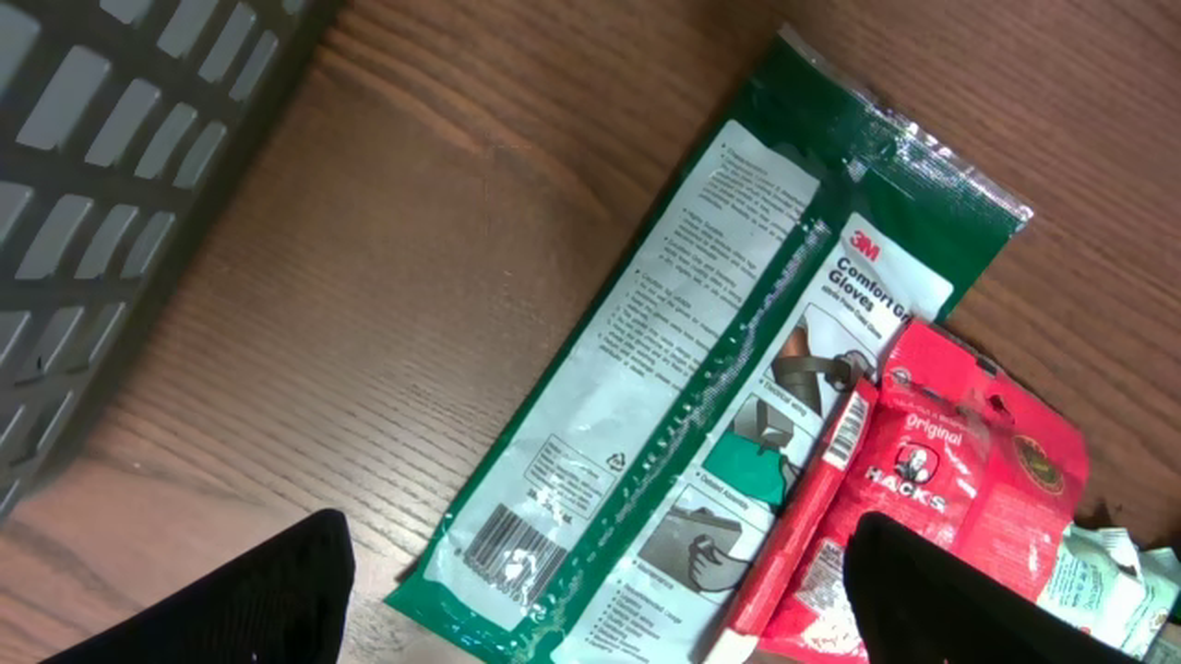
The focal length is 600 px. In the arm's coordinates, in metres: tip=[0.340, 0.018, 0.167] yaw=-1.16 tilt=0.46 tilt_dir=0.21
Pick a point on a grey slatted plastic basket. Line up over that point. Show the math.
Grey slatted plastic basket: pixel (150, 82)
Where the gripper would land: (555, 407)
Error right in the image: about -0.115 m
Error up in the image: about 0.100 m
Image right, in the arm's axes = (cos(yaw), sin(yaw)) = (cos(-1.16), sin(-1.16)) = (0.399, -0.917)
Image up, in the arm's axes = (-sin(yaw), cos(yaw)) = (0.917, 0.399)
Move = error right * image right + error up * image up = -0.115 * (0.399, -0.917) + 0.100 * (0.917, 0.399) = (0.046, 0.145) m
New position = tip + move = (0.340, 0.018) + (0.046, 0.145) = (0.386, 0.163) m
Distance to move = sqrt(0.046^2 + 0.145^2) = 0.152 m
Already lined up (within 0.02 m)? 0.152 >= 0.02, so no
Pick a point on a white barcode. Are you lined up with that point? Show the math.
White barcode: pixel (513, 556)
Where the gripper would land: (555, 407)
Error right in the image: about -0.018 m
Error up in the image: about -0.064 m
Image right, in the arm's axes = (cos(yaw), sin(yaw)) = (cos(-1.16), sin(-1.16)) = (0.399, -0.917)
Image up, in the arm's axes = (-sin(yaw), cos(yaw)) = (0.917, 0.399)
Move = error right * image right + error up * image up = -0.018 * (0.399, -0.917) + (-0.064) * (0.917, 0.399) = (-0.066, -0.009) m
New position = tip + move = (0.340, 0.018) + (-0.066, -0.009) = (0.274, 0.009) m
Distance to move = sqrt((-0.066)^2 + (-0.009)^2) = 0.067 m
Lined up (within 0.02 m)? 0.067 >= 0.02, so no
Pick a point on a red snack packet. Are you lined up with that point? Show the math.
Red snack packet: pixel (969, 463)
Where the gripper would land: (555, 407)
Error right in the image: about 0.171 m
Error up in the image: about -0.021 m
Image right, in the arm's axes = (cos(yaw), sin(yaw)) = (cos(-1.16), sin(-1.16)) = (0.399, -0.917)
Image up, in the arm's axes = (-sin(yaw), cos(yaw)) = (0.917, 0.399)
Move = error right * image right + error up * image up = 0.171 * (0.399, -0.917) + (-0.021) * (0.917, 0.399) = (0.049, -0.165) m
New position = tip + move = (0.340, 0.018) + (0.049, -0.165) = (0.389, -0.147) m
Distance to move = sqrt(0.049^2 + (-0.165)^2) = 0.172 m
Lined up (within 0.02 m)? 0.172 >= 0.02, so no
